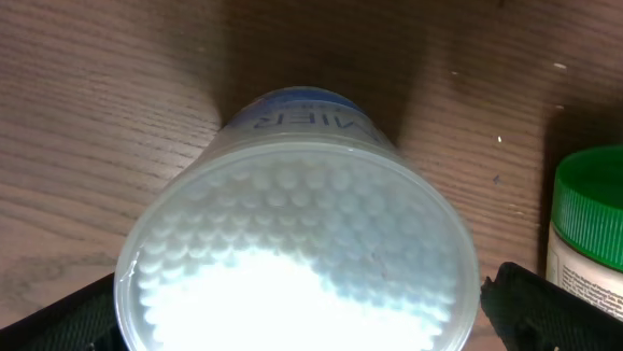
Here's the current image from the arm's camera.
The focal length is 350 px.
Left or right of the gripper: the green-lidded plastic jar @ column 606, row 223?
Right!
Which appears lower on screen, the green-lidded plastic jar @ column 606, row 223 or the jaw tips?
The jaw tips are lower in the picture.
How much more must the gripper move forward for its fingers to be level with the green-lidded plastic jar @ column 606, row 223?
The green-lidded plastic jar @ column 606, row 223: 2.5 centimetres.
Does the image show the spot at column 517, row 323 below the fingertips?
Yes.
